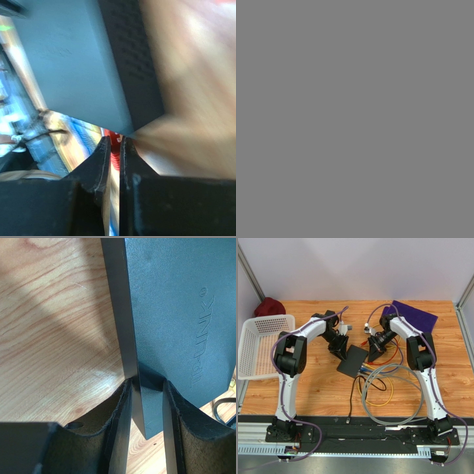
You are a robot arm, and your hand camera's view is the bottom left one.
- Along the gripper's pointing direction, how far is the fingertip plane from the switch at [182, 312]?
- 1.4 cm.
- how far is the switch at [182, 312] off the gripper centerline, left or right?
- Right 1.9 cm.
